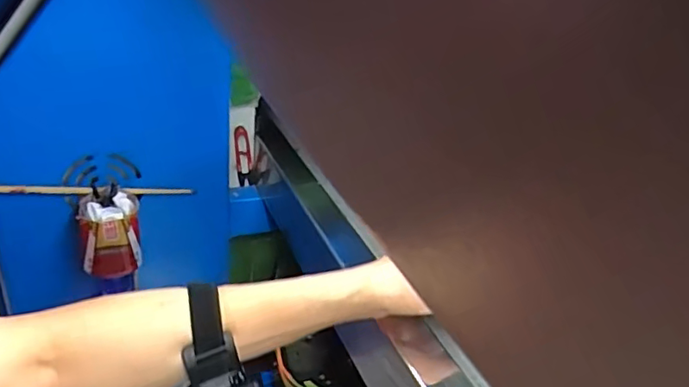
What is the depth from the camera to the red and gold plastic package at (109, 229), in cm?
66.2
